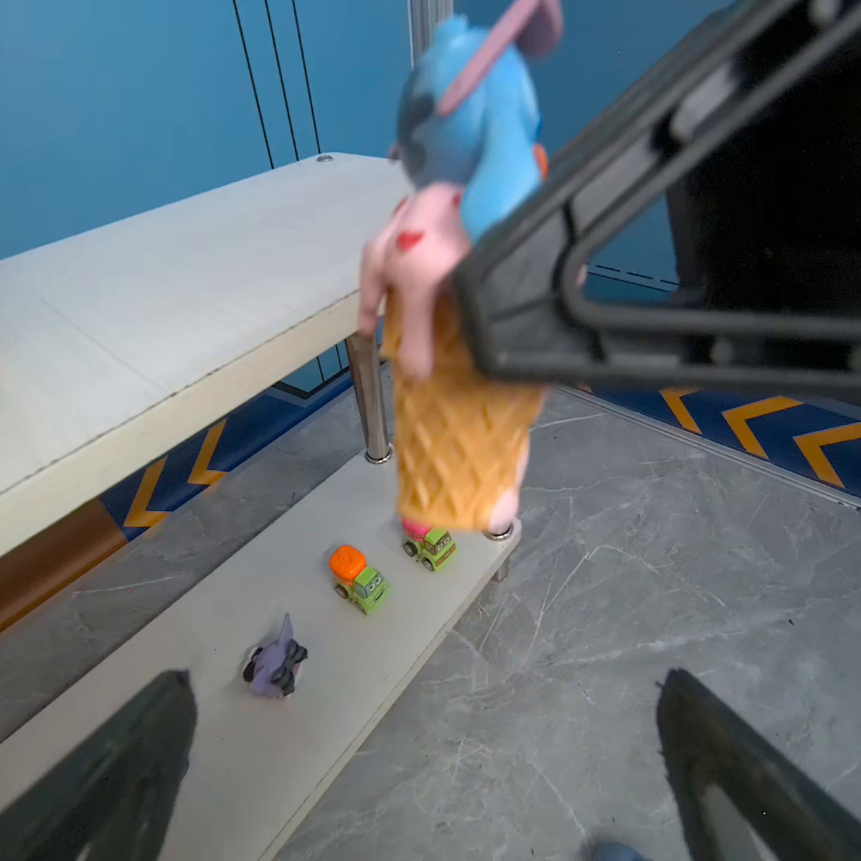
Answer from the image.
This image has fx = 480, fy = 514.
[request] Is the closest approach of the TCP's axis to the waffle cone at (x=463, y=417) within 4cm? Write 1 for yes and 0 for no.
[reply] 0
